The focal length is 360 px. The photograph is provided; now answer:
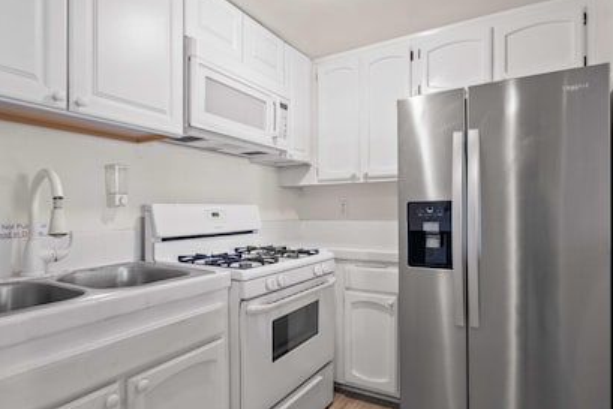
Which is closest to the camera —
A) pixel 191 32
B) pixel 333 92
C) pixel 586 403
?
pixel 586 403

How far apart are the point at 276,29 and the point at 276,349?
1.92m

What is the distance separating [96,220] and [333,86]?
178 centimetres

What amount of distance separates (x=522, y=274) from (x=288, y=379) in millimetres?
1233

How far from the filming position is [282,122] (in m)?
2.39

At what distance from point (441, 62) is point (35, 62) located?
202 centimetres

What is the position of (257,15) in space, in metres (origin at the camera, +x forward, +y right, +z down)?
(2.24, -0.27, -1.08)

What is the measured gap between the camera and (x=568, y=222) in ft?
4.72

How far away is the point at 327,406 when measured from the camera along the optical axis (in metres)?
2.11

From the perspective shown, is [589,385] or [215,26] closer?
[589,385]

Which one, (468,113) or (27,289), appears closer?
(27,289)

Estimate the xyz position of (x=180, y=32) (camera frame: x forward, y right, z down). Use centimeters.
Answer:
(181, -57, -78)

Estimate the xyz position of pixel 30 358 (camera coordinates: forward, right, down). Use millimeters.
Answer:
(932, -692, 399)

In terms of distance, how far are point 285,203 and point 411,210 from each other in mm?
1322

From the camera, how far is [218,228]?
219cm

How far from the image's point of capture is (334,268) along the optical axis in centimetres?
229

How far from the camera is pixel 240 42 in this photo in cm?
213

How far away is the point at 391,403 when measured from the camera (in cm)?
212

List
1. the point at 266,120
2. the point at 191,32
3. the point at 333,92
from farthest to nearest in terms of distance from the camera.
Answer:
the point at 333,92
the point at 266,120
the point at 191,32

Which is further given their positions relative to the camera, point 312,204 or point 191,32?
point 312,204

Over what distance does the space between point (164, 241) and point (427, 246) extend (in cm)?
136

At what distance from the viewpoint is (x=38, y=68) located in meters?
1.31

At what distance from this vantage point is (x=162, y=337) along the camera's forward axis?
1.24 m
